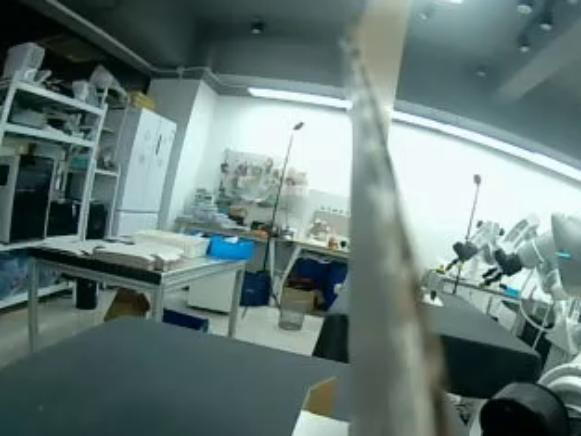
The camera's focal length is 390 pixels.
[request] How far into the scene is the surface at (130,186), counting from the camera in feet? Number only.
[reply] 12.2
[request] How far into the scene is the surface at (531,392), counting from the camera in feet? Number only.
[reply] 0.7
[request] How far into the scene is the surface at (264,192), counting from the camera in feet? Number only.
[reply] 16.0
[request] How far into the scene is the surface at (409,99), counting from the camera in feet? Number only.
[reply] 13.9
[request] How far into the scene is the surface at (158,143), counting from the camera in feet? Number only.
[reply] 13.4
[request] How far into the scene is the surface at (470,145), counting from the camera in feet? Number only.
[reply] 14.6
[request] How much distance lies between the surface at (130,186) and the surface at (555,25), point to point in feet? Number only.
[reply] 13.2
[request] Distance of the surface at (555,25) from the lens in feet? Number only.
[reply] 7.6
